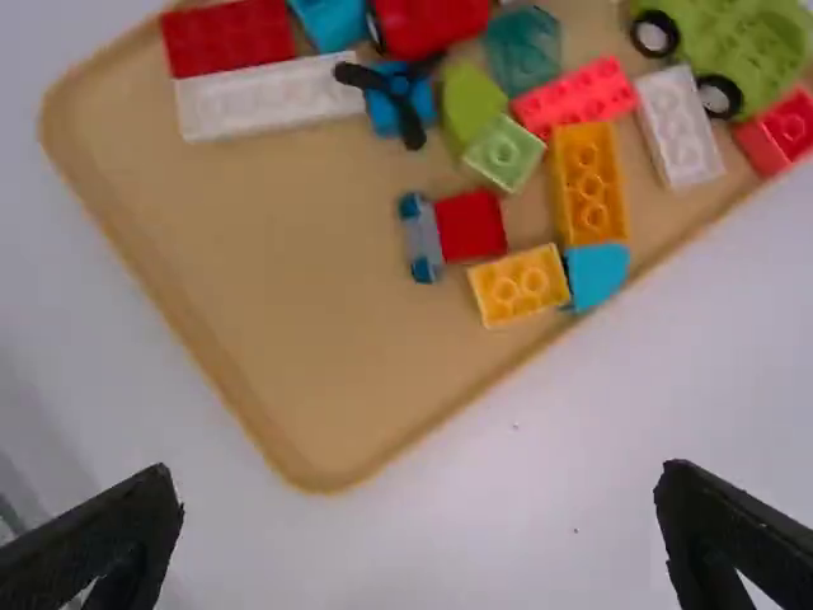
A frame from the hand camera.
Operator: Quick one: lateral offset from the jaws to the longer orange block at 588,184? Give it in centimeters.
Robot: 9cm right, approximately.
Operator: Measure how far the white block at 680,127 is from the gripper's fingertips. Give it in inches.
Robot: Looks like 11in.
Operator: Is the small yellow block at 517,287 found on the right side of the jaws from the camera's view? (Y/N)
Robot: Y.
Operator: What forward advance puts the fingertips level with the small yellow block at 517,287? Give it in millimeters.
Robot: 169mm more.
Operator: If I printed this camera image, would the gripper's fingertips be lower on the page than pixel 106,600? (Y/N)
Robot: N.
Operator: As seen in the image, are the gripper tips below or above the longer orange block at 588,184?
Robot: The gripper tips appear below the longer orange block at 588,184 in the image.
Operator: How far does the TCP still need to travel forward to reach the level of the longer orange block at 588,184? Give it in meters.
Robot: That'd be 0.20m.
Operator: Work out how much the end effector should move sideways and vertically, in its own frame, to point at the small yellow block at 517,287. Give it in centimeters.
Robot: Go 5cm right and 3cm down.
